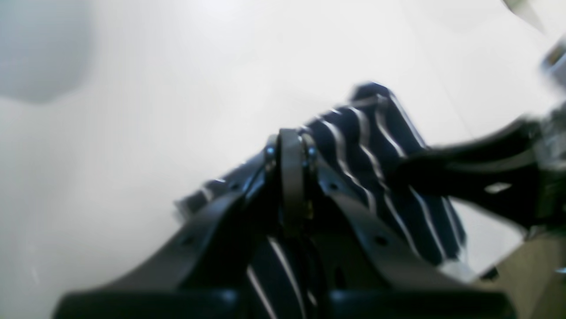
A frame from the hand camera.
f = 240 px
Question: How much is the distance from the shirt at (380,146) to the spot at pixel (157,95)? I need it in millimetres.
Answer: 231 millimetres

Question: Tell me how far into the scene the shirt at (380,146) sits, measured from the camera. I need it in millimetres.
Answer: 259 millimetres

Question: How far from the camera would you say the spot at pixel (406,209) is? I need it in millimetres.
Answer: 249 millimetres

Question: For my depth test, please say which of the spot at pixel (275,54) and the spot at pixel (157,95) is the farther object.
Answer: The spot at pixel (275,54)

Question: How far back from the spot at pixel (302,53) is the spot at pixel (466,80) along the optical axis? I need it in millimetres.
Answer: 53 millimetres

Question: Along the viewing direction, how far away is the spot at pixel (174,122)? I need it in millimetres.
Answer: 224 millimetres

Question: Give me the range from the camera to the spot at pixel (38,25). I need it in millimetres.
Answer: 216 millimetres

